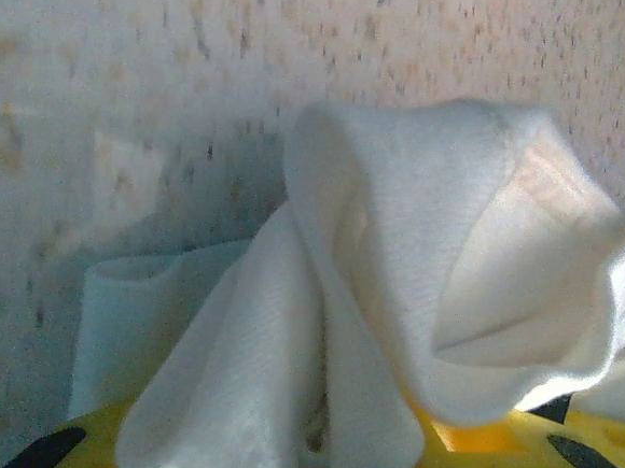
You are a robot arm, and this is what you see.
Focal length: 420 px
> If I drew a straight line from the white cloth at x=416, y=269 to point x=208, y=407, how long would it be? I need it in cm. Roughly is fine.
Approx. 5 cm.
> What's the camera's distance to the white cloth at x=416, y=269? I need it in cm. Roughly is fine.
Approx. 8 cm.
> What's the range from the camera to point x=208, y=407? I need it in cm. Roughly is fine.
Approx. 6 cm.
> Work out how far point x=112, y=122 is from the camera's viewpoint. I need it in cm. Roughly is fine.
Approx. 8 cm.
> Now determine: point x=66, y=98 or point x=233, y=202, which is farther from the camera?
Point x=233, y=202.
> Estimate the distance from the camera to point x=555, y=261. I need it in cm. Roughly is fine.
Approx. 10 cm.
> Could you work out the distance between point x=555, y=261 and point x=66, y=98? I need it in cm. Roughly is fine.
Approx. 11 cm.
